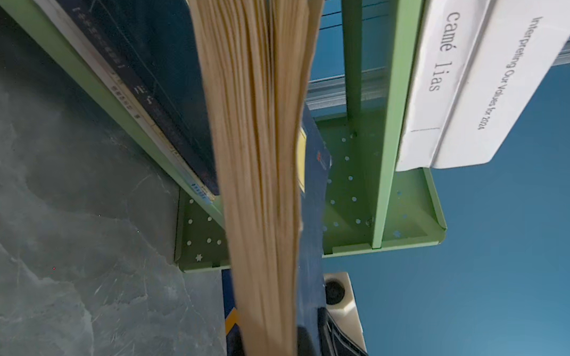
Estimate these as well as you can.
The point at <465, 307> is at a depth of 69.0 cm.
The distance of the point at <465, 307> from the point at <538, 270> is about 14.4 cm.
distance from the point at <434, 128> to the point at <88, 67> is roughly 19.2 cm
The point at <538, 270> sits 68.1 cm from the camera.
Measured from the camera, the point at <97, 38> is 14.1 cm away.
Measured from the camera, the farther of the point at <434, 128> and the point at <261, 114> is the point at <434, 128>.
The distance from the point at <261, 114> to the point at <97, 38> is 10.4 cm.
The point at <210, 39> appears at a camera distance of 7.6 cm.
